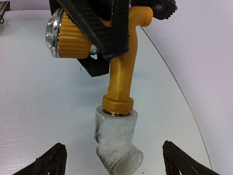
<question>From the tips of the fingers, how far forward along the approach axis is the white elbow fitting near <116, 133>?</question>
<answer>About 1.2 centimeters.</answer>
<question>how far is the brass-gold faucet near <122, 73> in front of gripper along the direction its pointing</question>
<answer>About 3.3 centimeters.</answer>
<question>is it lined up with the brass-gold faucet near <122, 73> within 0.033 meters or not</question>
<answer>Nope.</answer>
